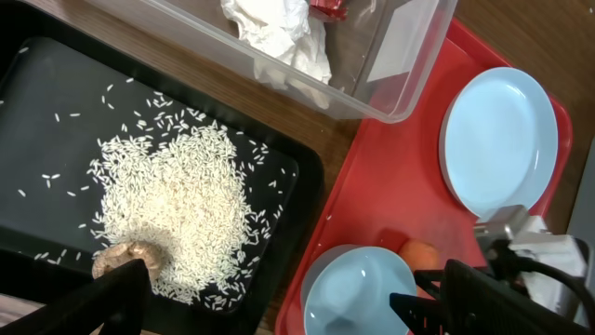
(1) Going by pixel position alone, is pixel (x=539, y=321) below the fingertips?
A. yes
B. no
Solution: A.
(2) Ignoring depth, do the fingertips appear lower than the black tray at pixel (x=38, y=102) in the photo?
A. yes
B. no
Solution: A.
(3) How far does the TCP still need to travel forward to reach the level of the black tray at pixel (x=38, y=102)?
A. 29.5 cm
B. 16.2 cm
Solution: B.
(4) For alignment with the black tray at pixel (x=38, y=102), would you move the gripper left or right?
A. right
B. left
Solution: B.
